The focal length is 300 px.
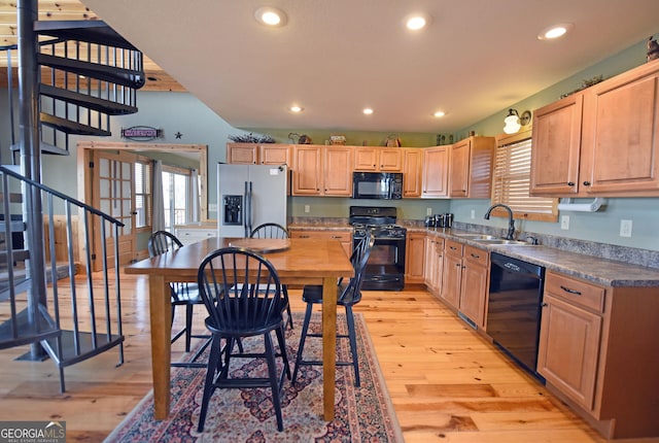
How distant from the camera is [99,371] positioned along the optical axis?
2131 millimetres

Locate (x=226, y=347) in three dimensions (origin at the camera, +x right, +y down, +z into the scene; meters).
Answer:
(-0.69, 0.84, 1.98)

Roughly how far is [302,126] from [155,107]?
232cm

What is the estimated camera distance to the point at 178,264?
5.50ft

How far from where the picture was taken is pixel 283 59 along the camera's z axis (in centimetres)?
237

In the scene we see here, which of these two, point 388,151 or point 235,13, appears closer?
point 235,13

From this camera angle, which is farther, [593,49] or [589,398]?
[593,49]

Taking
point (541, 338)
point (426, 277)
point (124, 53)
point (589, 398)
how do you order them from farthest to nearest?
point (426, 277) > point (124, 53) > point (541, 338) > point (589, 398)

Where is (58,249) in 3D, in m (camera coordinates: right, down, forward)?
(-4.31, 0.45, 4.73)

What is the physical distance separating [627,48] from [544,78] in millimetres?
562

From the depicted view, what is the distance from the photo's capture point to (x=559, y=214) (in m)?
2.61

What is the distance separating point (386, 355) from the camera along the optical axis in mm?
2426

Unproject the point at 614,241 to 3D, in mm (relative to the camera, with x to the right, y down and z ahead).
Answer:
(2037, 144, 2127)

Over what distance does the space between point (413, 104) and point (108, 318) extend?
3.44 m

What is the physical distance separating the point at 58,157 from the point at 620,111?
665cm

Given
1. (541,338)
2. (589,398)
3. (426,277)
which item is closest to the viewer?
(589,398)

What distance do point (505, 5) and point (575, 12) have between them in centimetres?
45

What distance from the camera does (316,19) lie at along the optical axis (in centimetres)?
183

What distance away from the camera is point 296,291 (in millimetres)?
4207

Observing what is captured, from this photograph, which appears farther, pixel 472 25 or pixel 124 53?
pixel 124 53

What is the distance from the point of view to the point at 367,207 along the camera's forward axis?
4.74 m

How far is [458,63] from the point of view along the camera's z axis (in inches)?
93.0

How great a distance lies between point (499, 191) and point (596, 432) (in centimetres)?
242
